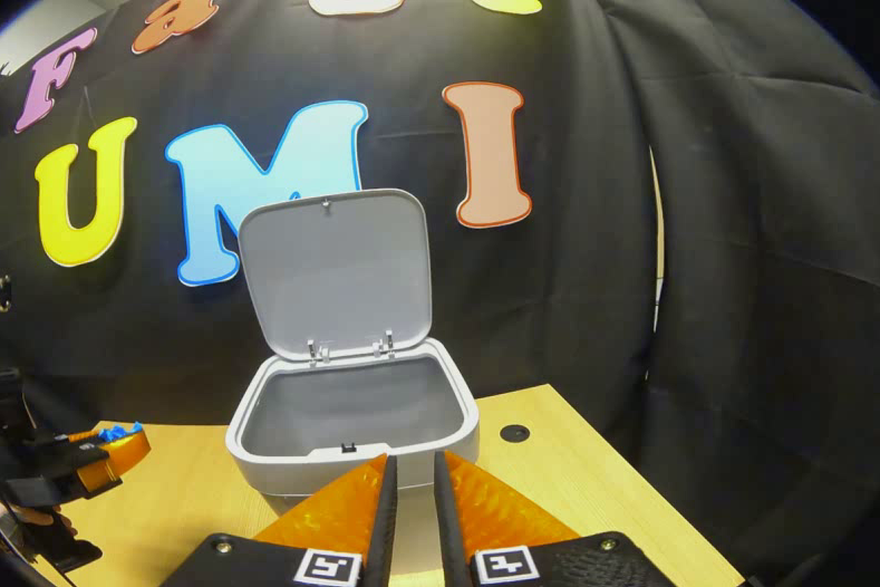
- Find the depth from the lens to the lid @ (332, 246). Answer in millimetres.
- ~340 millimetres.
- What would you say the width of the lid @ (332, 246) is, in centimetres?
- ~19.2 centimetres.
